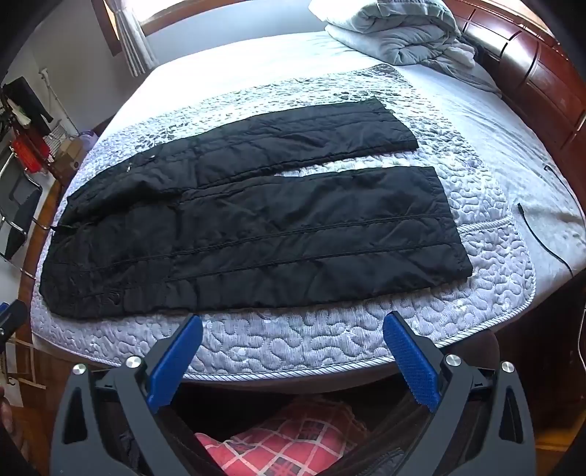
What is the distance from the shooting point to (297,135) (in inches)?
15.80

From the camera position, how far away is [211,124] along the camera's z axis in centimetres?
50.3

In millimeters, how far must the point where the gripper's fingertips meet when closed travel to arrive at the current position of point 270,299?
156

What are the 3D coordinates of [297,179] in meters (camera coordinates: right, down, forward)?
(0.006, -0.114, 0.354)

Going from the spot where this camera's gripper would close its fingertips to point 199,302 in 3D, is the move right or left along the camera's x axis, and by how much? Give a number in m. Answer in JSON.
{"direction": "left", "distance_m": 0.130}

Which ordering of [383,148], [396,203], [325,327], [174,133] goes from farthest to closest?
[174,133] → [383,148] → [396,203] → [325,327]

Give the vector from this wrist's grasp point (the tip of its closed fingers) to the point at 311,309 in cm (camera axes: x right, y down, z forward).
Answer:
(2.2, 4.1, 15.1)

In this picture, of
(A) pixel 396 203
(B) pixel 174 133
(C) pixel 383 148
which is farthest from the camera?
(B) pixel 174 133

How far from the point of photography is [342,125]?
404 millimetres

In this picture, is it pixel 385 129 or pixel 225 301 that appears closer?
pixel 225 301

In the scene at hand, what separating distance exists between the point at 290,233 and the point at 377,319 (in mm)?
167

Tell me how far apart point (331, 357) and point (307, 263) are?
4.93 inches

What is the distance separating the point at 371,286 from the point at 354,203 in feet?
0.424

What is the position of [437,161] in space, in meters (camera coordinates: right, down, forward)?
(0.289, -0.177, 0.358)

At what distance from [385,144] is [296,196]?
210mm

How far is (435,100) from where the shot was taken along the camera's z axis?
1.529ft

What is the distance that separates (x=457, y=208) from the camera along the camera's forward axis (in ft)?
1.028

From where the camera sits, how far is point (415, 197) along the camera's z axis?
31.3 centimetres

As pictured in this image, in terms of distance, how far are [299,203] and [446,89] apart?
0.780 metres

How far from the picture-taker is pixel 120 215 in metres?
0.357

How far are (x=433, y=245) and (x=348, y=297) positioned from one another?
150 mm

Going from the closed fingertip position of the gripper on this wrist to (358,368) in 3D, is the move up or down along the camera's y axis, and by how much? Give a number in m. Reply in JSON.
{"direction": "down", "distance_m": 0.106}

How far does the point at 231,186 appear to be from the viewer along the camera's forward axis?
360 mm

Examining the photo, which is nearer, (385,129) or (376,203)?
(376,203)

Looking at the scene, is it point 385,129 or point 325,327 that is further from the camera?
point 385,129

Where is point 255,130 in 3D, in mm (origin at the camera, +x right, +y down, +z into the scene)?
(-80, -254, 425)

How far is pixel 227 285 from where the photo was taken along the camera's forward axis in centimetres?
29.3
